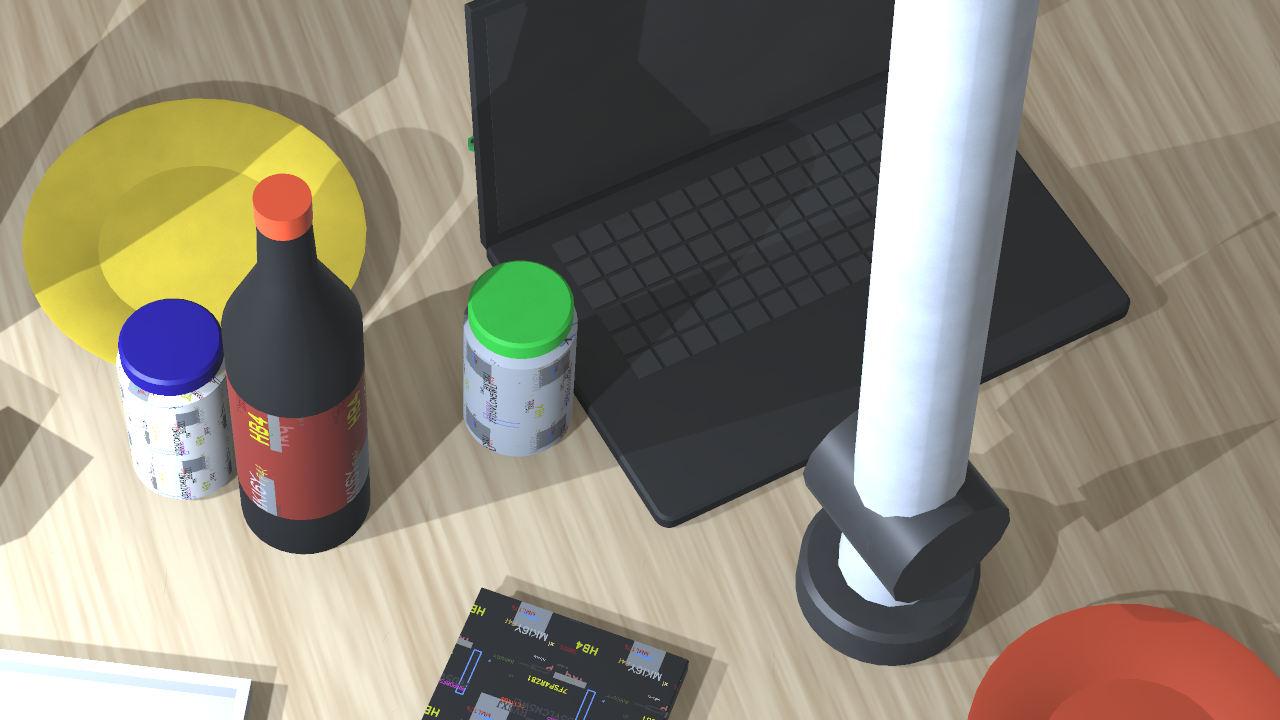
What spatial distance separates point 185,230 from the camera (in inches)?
75.55

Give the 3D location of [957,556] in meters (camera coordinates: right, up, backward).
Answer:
(0.175, -0.108, -1.710)

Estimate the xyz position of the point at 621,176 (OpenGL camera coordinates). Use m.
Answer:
(-0.012, 0.114, -1.932)

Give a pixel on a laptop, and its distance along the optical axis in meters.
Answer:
[724,223], 1.932 meters

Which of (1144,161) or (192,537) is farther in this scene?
(1144,161)

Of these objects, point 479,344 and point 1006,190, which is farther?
point 479,344

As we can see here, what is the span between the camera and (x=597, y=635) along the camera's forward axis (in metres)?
1.769

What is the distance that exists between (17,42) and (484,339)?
0.442 metres

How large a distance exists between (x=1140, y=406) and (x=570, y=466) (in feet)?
1.150

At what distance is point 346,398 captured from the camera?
1.687 meters

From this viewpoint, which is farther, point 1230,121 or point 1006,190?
point 1230,121

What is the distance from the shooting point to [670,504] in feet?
5.972

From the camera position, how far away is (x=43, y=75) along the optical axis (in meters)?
1.984

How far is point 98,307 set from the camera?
1878 millimetres

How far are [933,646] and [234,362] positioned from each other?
433 millimetres

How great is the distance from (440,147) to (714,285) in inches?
8.02

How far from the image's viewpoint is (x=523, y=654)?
176.0 centimetres

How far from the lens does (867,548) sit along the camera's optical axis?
1698 mm
